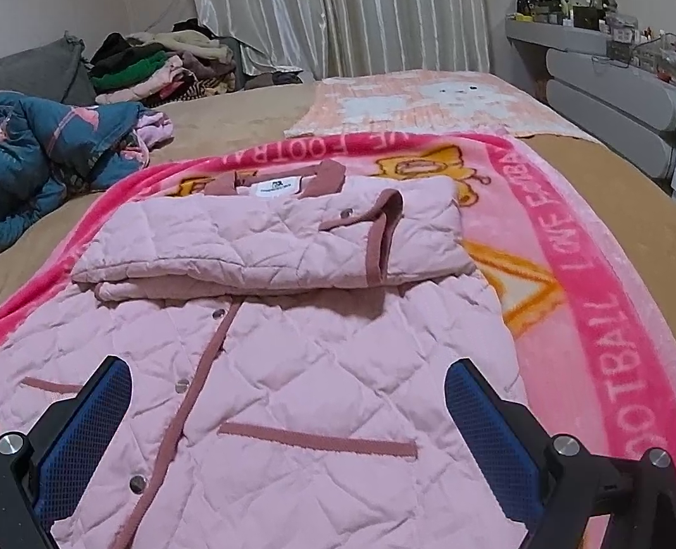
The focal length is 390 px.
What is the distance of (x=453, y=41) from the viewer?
91.19 inches

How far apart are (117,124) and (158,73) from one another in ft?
3.933

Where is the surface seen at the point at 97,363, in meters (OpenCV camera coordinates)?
(-0.229, 0.090, 0.316)

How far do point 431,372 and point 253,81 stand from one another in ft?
8.358

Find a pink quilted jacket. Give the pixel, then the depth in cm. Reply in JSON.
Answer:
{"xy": [292, 409], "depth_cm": 27.4}

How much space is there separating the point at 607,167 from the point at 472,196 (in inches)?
13.86

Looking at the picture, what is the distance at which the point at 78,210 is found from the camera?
0.783 metres

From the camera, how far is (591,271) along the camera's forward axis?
38.6 cm

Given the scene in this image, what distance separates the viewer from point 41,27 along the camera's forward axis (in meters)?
1.434

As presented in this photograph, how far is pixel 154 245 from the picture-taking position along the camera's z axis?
1.364 ft

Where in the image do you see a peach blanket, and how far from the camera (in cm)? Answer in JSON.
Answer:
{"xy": [425, 105], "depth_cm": 104.4}

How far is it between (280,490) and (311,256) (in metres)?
0.215

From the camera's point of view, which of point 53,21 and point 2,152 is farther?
point 53,21

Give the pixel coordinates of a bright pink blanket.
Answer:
(627, 346)

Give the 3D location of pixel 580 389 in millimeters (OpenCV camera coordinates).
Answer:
(208, 99, 274)

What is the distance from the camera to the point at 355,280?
341 mm

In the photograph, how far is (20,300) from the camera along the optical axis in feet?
1.502

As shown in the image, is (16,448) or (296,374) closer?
(16,448)

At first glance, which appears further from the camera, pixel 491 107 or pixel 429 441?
pixel 491 107

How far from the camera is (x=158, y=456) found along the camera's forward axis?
9.38 inches
